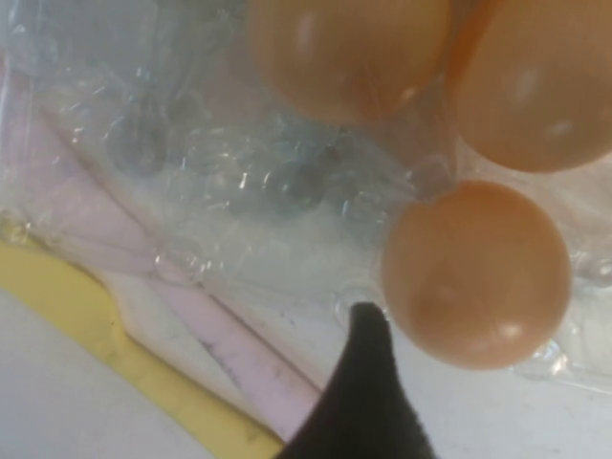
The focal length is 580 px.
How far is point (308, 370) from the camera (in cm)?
19.6
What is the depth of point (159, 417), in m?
0.21
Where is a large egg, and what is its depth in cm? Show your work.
Position in the image: (345, 61)
Edge pixels: (254, 62), (438, 62)
Size in the image = 438 - 254 = 184 px
Physical size ~ 3.8 cm
Depth = focal length * physical size / size in the image = 580 * 3.8 / 184 = 12.0 cm
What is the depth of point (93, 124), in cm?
17.2
